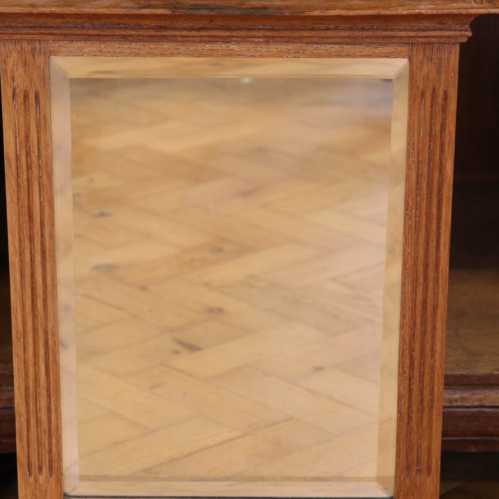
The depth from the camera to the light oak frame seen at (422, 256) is 5.4 feet.
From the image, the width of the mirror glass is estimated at 1.1 feet.
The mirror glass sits 5.6 feet from the camera.
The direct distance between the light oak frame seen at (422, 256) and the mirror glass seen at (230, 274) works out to 0.6 feet.
